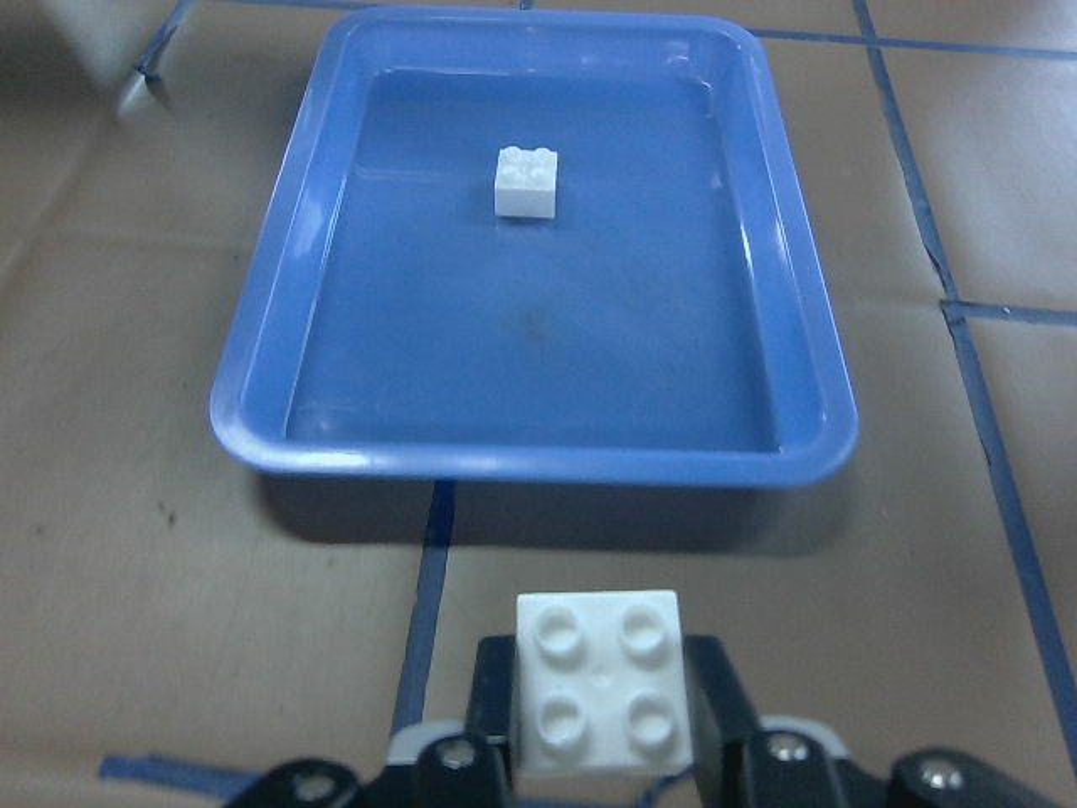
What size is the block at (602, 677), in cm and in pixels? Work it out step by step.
Real span ≈ 3.2 cm
Endpoints: (601, 594), (605, 774)
Span in the image = sqrt((605 - 601)^2 + (774 - 594)^2) = 180 px
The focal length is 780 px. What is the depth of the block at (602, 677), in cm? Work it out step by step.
Depth = focal length * real span / span in the image = 780 * 3.2 / 180 = 13.9 cm
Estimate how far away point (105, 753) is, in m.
0.265
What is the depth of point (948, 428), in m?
0.348
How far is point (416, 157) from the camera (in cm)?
45.2
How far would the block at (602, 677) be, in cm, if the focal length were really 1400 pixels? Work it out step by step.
Depth = focal length * real span / span in the image = 1400 * 3.2 / 180 = 24.9 cm
